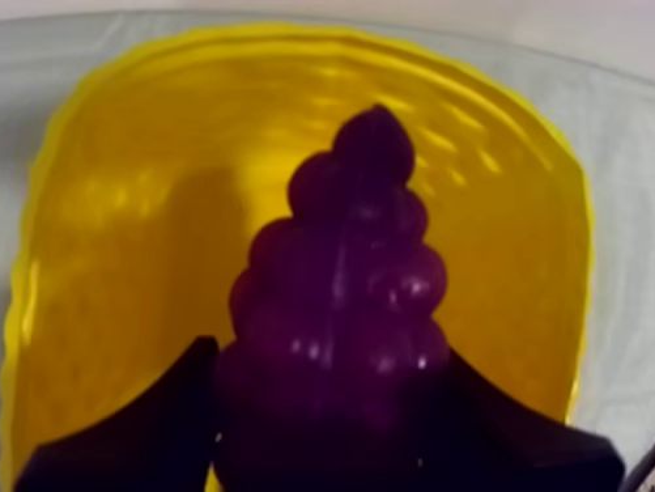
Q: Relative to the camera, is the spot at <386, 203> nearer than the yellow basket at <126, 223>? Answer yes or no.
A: Yes.
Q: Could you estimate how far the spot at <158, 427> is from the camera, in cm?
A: Approximately 8.2 cm.
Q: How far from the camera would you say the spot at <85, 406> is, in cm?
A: About 18.2 cm.
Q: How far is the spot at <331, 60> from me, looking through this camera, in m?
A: Maybe 0.171 m.
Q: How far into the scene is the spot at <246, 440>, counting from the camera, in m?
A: Around 0.103 m.
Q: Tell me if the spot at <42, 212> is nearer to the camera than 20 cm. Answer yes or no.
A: Yes.
